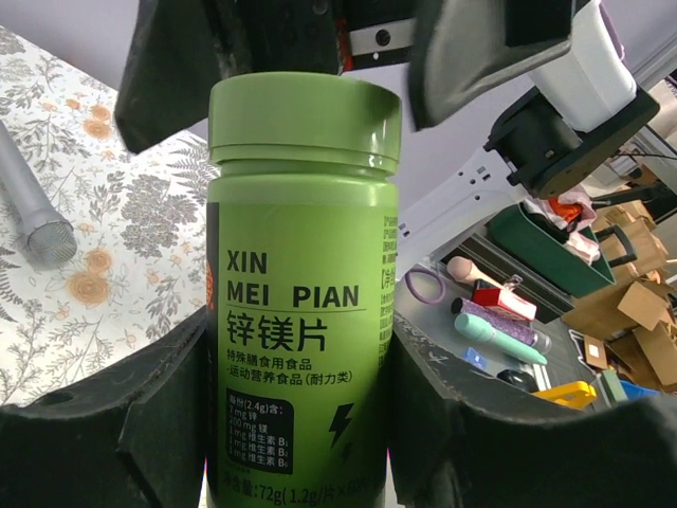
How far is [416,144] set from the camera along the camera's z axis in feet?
2.69

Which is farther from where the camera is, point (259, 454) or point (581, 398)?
point (581, 398)

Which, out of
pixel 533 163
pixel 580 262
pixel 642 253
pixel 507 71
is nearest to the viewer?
pixel 507 71

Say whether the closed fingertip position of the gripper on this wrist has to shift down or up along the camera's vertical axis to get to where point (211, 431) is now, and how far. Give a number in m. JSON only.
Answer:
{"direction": "down", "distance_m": 0.024}

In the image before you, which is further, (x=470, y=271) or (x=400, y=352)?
(x=470, y=271)

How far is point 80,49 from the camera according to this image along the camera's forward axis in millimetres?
722

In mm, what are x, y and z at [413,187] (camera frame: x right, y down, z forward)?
(140, -126, 883)

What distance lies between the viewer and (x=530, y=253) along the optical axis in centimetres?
99.2

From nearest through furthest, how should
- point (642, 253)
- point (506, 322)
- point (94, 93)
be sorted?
point (94, 93), point (506, 322), point (642, 253)

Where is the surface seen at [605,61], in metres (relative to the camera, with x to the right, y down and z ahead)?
(0.206, -0.149, 0.367)

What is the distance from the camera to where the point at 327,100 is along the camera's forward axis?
96 mm

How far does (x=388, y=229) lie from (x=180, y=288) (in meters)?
0.51

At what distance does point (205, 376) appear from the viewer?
0.383ft

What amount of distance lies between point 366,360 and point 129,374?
0.168ft

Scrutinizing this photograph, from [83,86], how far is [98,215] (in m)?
0.27

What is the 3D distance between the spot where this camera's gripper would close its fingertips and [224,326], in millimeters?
46

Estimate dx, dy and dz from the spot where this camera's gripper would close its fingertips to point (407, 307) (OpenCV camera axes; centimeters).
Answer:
(13.6, 7.6, 67.8)

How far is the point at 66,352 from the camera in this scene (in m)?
0.44

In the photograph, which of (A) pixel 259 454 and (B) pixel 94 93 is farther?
(B) pixel 94 93

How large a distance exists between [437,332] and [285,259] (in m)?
0.77

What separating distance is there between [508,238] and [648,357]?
2695 mm

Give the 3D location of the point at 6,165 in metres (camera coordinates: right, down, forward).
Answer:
(-0.386, -0.103, 0.499)

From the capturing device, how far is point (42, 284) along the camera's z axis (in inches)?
18.52

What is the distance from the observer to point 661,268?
3023 millimetres

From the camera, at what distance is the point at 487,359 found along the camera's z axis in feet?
2.83

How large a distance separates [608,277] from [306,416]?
1.11 metres

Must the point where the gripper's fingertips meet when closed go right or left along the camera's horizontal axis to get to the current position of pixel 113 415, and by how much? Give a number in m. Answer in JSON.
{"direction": "left", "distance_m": 0.019}
